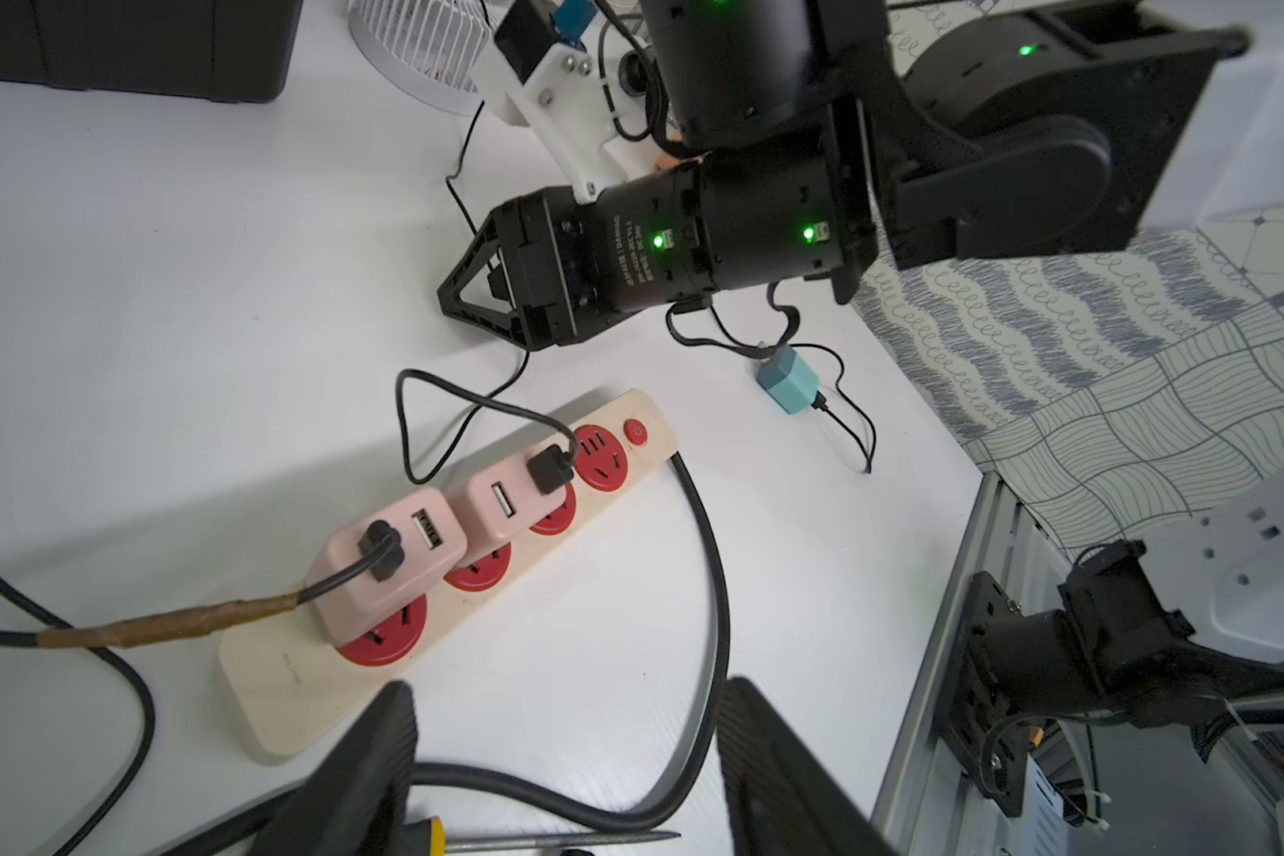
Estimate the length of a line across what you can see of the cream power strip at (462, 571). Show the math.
True span ≈ 23.3 cm
Edge pixels: (234, 708), (677, 444)
Span in the image = √((677 − 234)² + (708 − 444)²) = 516 px
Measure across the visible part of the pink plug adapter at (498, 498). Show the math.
True span ≈ 2.4 cm
Edge pixels: (482, 470), (518, 532)
Span in the image = √((518 − 482)² + (532 − 470)²) = 72 px
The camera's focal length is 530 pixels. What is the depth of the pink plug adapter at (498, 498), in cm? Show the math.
Depth = focal length × true span ÷ span in the image = 530 × 2.4 ÷ 72 = 17.7 cm
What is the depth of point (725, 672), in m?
0.283
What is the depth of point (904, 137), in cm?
17.2
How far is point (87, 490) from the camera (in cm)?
18.9
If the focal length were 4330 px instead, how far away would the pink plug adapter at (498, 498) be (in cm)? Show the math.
Depth = focal length × true span ÷ span in the image = 4330 × 2.4 ÷ 72 = 144.3 cm
